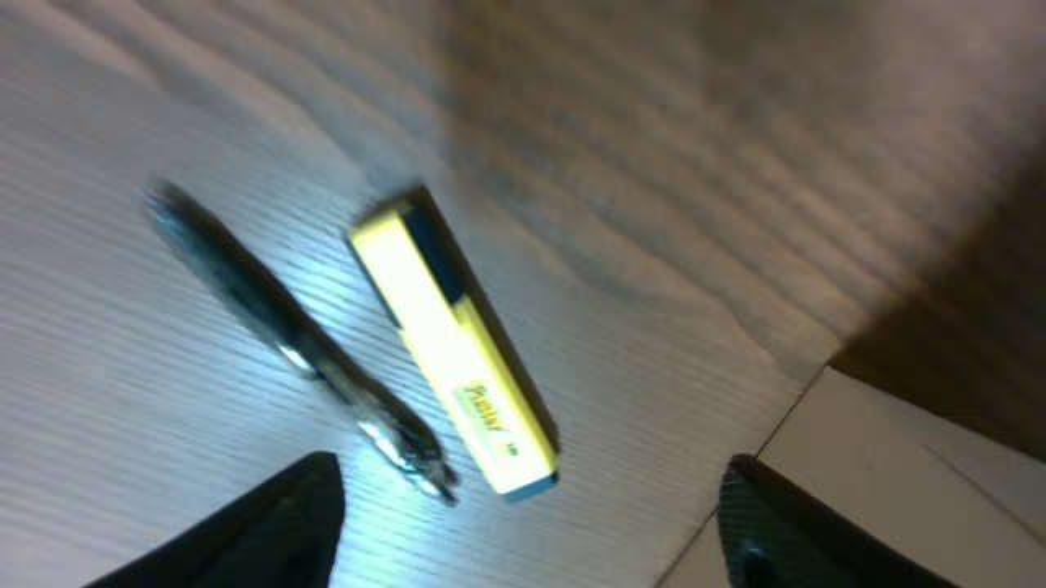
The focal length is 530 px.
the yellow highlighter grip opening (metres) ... 0.025
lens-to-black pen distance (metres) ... 0.157
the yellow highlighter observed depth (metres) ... 0.156
